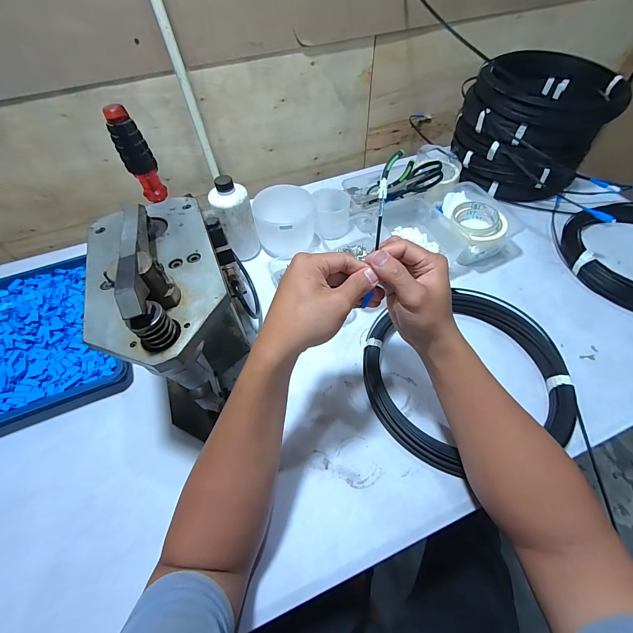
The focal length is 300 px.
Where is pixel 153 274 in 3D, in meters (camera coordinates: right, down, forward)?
(-0.142, -0.036, 0.264)

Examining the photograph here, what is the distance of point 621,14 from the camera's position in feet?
2.964

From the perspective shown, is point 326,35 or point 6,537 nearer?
point 6,537

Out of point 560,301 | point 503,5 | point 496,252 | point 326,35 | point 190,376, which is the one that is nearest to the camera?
point 190,376

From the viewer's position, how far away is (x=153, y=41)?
0.604 metres

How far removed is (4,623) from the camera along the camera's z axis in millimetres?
314

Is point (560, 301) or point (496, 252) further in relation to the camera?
point (496, 252)

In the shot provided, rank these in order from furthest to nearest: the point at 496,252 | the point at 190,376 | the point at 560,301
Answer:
the point at 496,252 → the point at 560,301 → the point at 190,376

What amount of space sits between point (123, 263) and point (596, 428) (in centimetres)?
60.9

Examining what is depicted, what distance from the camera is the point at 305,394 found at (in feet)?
1.523

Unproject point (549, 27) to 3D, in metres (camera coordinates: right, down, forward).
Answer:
(0.650, -0.806, 0.841)

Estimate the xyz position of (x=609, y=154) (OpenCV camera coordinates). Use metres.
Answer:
(1.112, -0.614, 1.144)

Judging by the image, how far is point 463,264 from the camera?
0.600m

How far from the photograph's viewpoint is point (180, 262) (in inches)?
13.02

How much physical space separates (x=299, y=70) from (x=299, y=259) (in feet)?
2.176

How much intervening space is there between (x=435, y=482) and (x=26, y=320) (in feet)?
2.322

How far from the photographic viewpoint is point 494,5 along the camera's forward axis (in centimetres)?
74.4

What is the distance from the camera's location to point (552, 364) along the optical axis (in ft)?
1.442

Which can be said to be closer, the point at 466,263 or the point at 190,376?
the point at 190,376

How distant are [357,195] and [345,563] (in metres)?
0.660

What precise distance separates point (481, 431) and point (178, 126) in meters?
0.819

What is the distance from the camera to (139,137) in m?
0.349

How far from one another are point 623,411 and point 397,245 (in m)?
0.422
